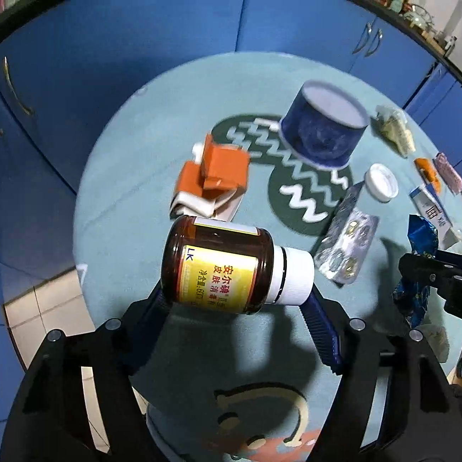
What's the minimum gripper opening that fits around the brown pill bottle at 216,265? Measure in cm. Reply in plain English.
From the image, the width of the brown pill bottle at 216,265 is estimated at 4 cm.

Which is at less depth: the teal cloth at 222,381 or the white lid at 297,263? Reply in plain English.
From the camera's viewpoint, the closer of the teal cloth at 222,381 and the white lid at 297,263 is the white lid.

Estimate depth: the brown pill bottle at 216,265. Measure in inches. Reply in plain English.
In this image, the depth of the brown pill bottle at 216,265 is roughly 3 in.

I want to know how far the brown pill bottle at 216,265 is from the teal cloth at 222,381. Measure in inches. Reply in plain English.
The direct distance between the brown pill bottle at 216,265 and the teal cloth at 222,381 works out to 4 in.

